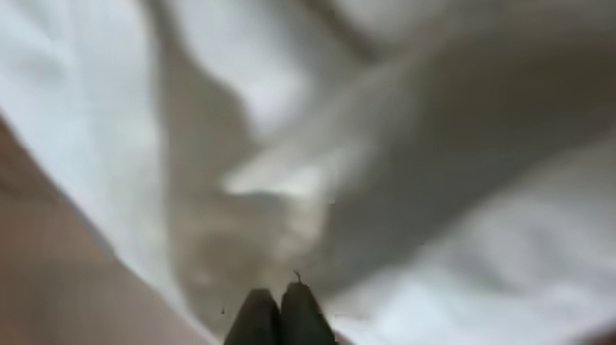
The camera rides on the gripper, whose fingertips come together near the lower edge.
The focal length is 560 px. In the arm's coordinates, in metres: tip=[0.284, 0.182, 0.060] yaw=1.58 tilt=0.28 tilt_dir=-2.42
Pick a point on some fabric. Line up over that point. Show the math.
Fabric: at (358, 68)
Where the gripper would land: (315, 209)
Offset right in the picture ≈ 0.009 m
Offset up in the picture ≈ 0.038 m
Picture right, in the arm's axes = (cos(yaw), sin(yaw)) = (cos(1.58), sin(1.58)) = (-0.009, 1.000)
Picture up, in the arm's axes = (-sin(yaw), cos(yaw)) = (-1.000, -0.009)
Move = offset right · picture right + offset up · picture up = 0.009 · (-0.009, 1.000) + 0.038 · (-1.000, -0.009) = (-0.038, 0.009) m
Target = tip + move = (0.284, 0.182) + (-0.038, 0.009) = (0.246, 0.191) m
Distance to move = √((-0.038)² + 0.009²) = 0.039 m
Lined up to begin with (within 0.02 m)? 0.039 ≥ 0.02, so no
